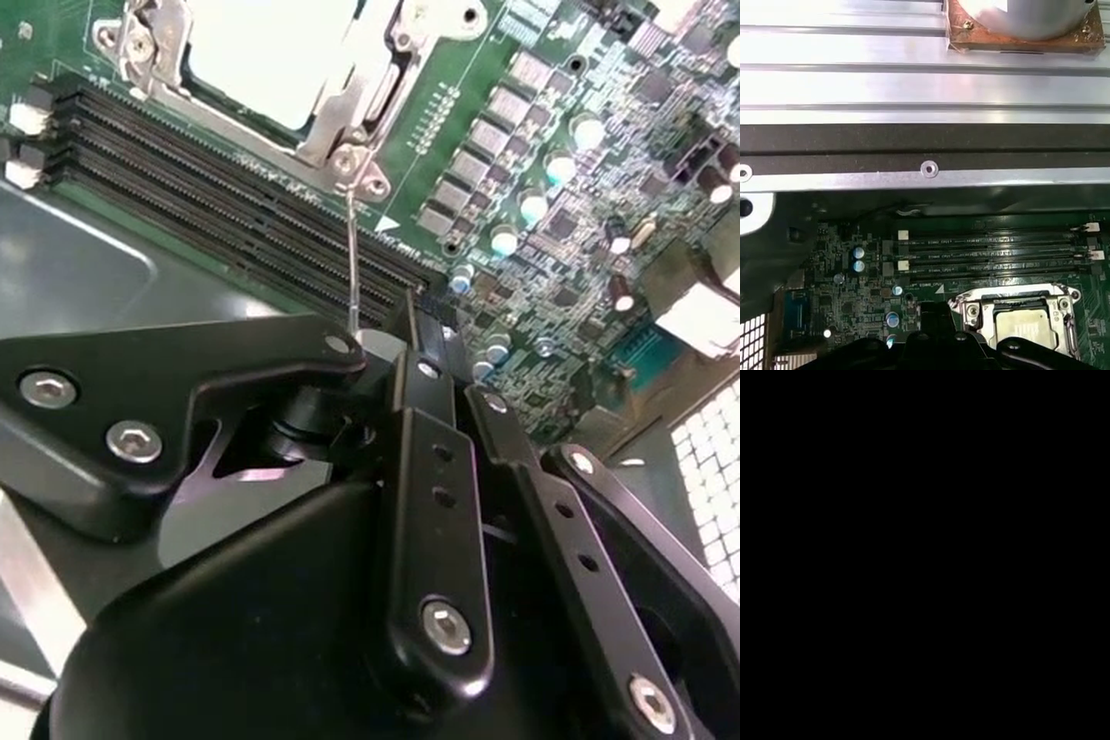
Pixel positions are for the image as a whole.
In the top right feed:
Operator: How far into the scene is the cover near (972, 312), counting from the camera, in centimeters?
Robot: 21.5 cm
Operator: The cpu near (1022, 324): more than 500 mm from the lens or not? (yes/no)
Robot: no
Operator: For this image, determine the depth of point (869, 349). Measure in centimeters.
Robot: 9.9 cm
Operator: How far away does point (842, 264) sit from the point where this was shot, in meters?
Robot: 0.217 m
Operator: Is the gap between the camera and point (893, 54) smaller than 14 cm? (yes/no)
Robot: no
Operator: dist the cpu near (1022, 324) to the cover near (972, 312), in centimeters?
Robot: 3.6 cm
